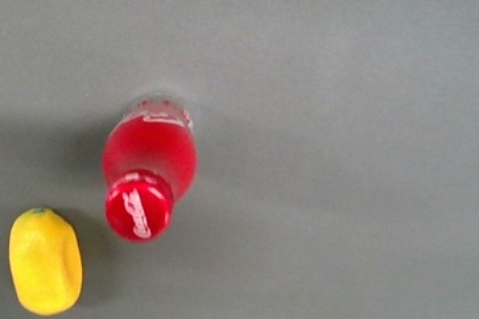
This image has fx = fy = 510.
Q1. Measure the width of the round red cap from the image. Tell me briefly.
A1. Close to 2.6 centimeters.

